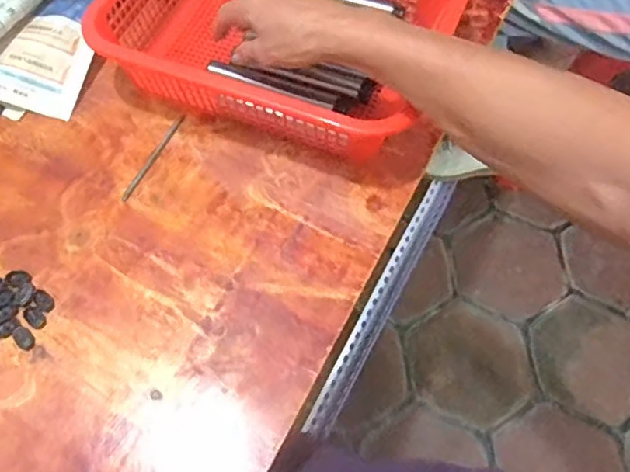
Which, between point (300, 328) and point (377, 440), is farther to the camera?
point (377, 440)

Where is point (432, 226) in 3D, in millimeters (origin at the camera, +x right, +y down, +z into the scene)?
(230, -22, 1206)

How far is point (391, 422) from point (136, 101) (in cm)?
75.1

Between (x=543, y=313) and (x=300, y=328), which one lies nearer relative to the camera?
(x=300, y=328)

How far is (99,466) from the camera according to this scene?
0.44 metres

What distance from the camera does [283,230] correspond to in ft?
1.76

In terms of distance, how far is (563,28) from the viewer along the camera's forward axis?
91.5 cm

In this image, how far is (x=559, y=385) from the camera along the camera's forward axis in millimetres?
1135

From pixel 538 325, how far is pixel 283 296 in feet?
2.66

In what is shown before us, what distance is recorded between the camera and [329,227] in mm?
543

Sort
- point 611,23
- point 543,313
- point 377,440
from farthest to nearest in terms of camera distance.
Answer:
point 543,313 → point 377,440 → point 611,23

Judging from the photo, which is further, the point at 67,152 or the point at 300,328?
the point at 67,152

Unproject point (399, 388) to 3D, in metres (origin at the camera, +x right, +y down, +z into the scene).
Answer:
(0.149, 0.277, 1.111)

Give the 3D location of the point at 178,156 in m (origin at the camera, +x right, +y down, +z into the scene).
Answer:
(-0.139, -0.081, 0.571)

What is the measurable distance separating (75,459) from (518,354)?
903 millimetres

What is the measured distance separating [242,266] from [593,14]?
26.80 inches

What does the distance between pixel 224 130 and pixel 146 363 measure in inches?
9.64

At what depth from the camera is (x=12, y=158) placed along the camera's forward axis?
0.56m

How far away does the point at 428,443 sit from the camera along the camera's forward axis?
1.07 meters

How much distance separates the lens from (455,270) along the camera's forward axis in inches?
47.08

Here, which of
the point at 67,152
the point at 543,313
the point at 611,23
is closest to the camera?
the point at 67,152

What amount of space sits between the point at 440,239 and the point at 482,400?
1.008 ft

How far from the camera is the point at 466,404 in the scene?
1.11 metres
